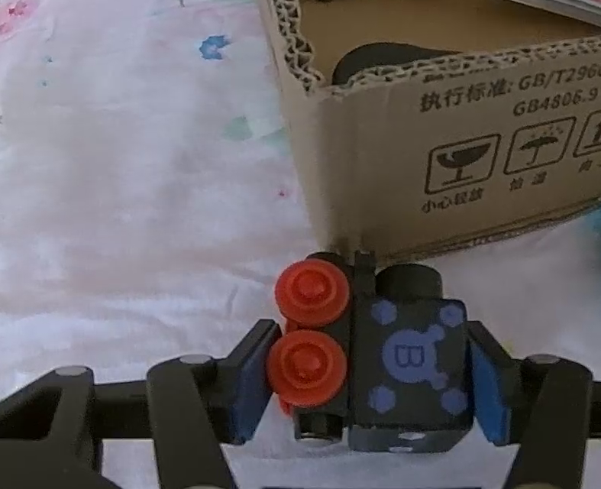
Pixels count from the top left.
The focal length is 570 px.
What distance separates the tablecloth @ (19, 175) from the camera (mm)? Answer: 214
Is the spot at (567, 418) more remote from the camera than the spot at (178, 78)? Answer: No.
How far is the spot at (340, 204) from where the picture was taken (mm)? Answer: 146
